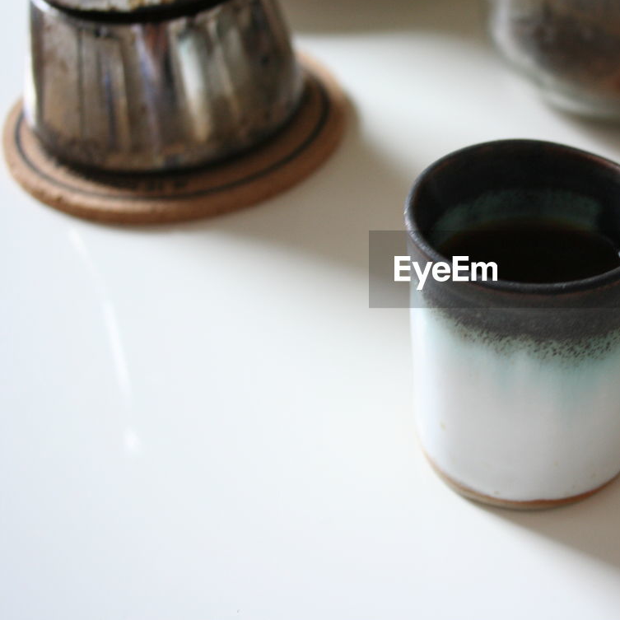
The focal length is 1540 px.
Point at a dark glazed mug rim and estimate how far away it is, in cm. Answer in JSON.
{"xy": [582, 155], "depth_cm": 41.5}
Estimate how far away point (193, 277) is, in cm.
49.1
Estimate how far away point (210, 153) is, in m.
0.522
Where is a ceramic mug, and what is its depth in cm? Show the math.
Location: (544, 339)
Opposite edges: (509, 504), (579, 150)
Apparent size = √((579 - 509)² + (504 - 150)²) = 361 px
Physical size ≈ 9.4 cm
Distance from the camera = focal length · physical size / apparent size = 1540 · 9.4 / 361 = 40.1 cm
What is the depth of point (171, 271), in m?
0.493
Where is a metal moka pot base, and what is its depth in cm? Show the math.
Location: (161, 81)
Opposite edges: (25, 98), (296, 64)
Apparent size = √((296 - 25)² + (98 - 64)²) = 273 px
Physical size ≈ 9.0 cm
Distance from the camera = focal length · physical size / apparent size = 1540 · 9.0 / 273 = 50.8 cm
